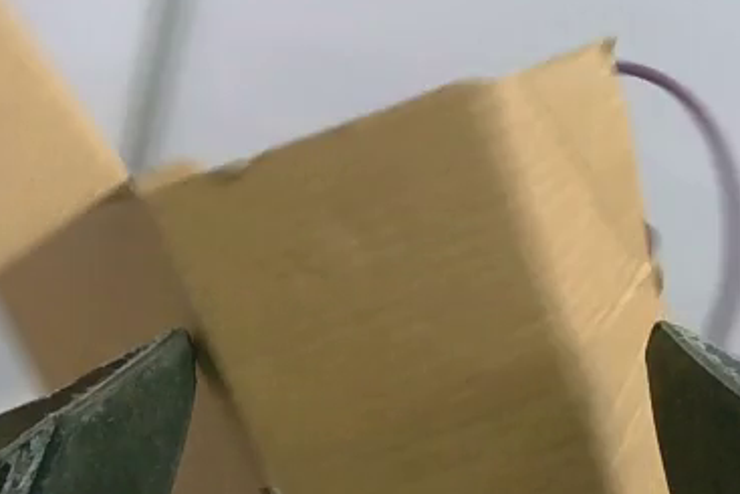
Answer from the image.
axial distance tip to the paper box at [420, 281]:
0.8 cm.
